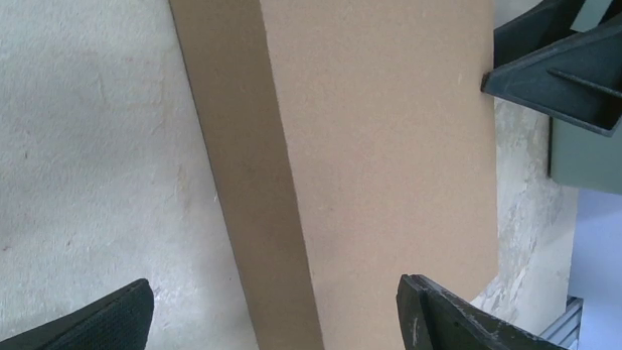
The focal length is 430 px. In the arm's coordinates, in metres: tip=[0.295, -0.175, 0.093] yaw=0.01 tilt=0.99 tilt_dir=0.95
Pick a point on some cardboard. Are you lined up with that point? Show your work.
Cardboard: at (337, 53)
Where the gripper would land if it went straight down: (170, 247)
Gap right in the picture ≈ 0.045 m
Gap up in the picture ≈ 0.088 m
Picture right, in the arm's axes = (cos(yaw), sin(yaw)) = (cos(0.01), sin(0.01)) = (1.000, 0.010)
Picture up, in the arm's axes = (-sin(yaw), cos(yaw)) = (-0.010, 1.000)
Move = gap right × picture right + gap up × picture up = 0.045 × (1.000, 0.010) + 0.088 × (-0.010, 1.000) = (0.044, 0.088) m
Target = tip + move = (0.295, -0.175) + (0.044, 0.088) = (0.339, -0.087) m
Distance to move = √(0.044² + 0.088²) = 0.098 m
Lined up (within 0.02 m)? 0.098 ≥ 0.02, so no
